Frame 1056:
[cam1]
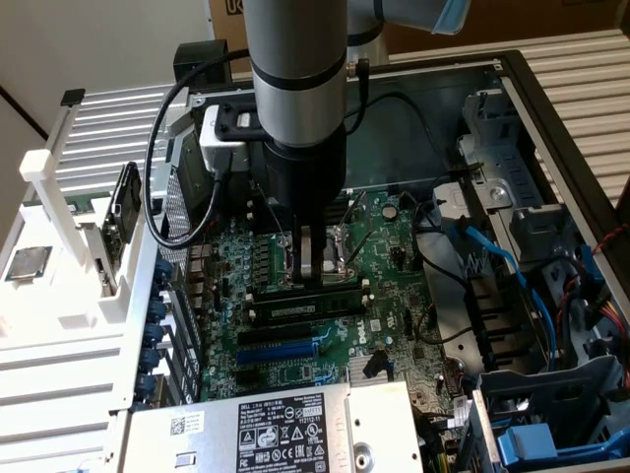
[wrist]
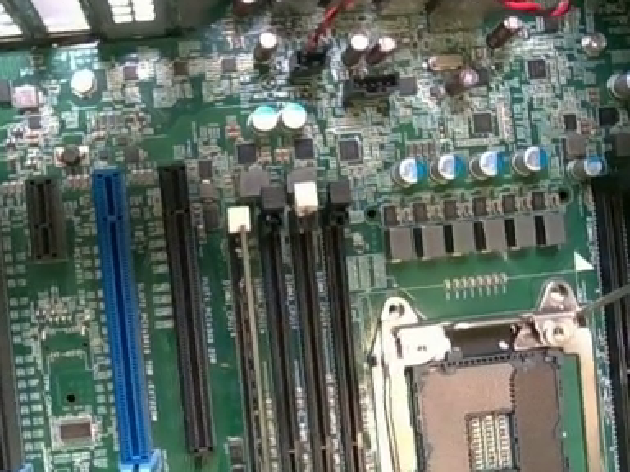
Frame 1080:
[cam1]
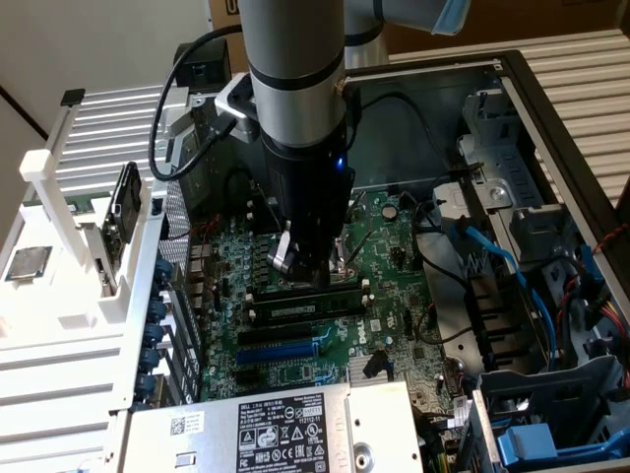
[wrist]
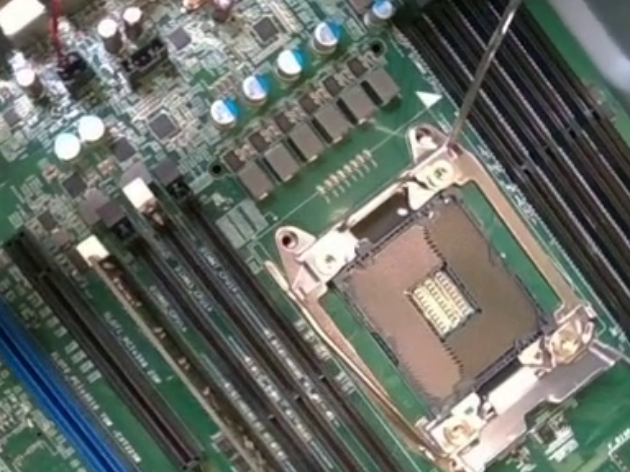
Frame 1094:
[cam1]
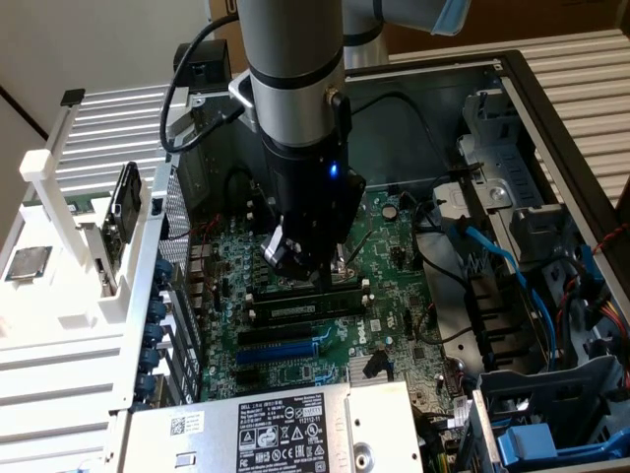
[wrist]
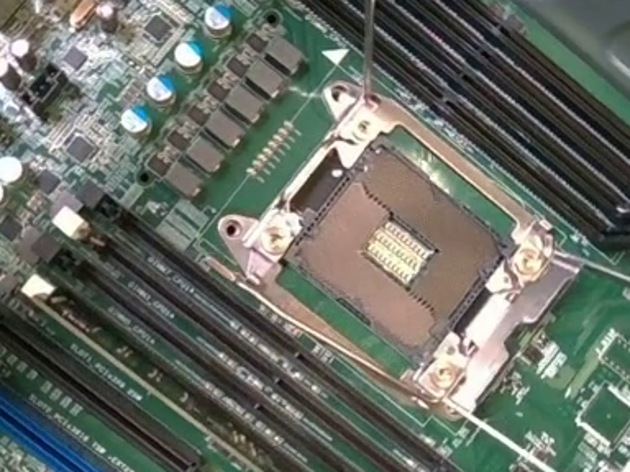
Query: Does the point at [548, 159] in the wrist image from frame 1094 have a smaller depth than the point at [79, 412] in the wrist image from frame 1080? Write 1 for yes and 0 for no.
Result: 0
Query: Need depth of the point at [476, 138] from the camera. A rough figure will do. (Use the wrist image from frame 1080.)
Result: 23 cm
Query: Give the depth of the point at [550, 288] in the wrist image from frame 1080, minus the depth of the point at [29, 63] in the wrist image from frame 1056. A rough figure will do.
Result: 3 cm
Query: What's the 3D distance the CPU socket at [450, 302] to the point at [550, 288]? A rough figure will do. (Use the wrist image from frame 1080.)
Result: 4 cm
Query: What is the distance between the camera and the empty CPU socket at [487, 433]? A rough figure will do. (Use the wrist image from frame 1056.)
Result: 22 cm
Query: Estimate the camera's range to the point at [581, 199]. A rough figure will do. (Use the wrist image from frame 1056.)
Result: 23 cm
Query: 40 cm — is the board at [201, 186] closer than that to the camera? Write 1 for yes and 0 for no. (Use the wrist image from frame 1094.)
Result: 1
